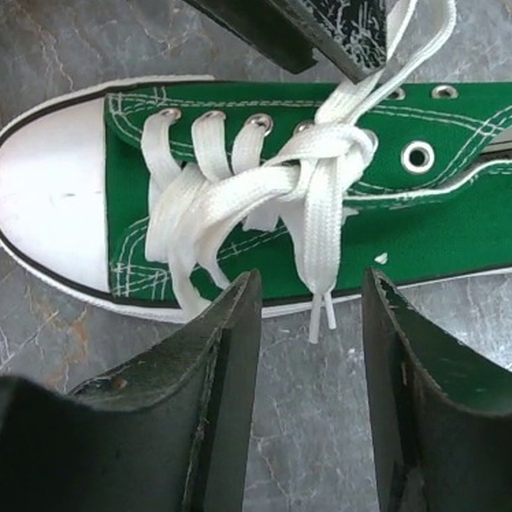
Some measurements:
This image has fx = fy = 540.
If you stood opposite the camera facing the lens, which side is the white toe cap seen at column 45, row 166 on, right or left?
=> right
In a mirrored, selfie-style preview of this shot, which way from the white toe cap seen at column 45, row 166 is the green canvas sneaker seen at column 122, row 186: left or right?
=> left
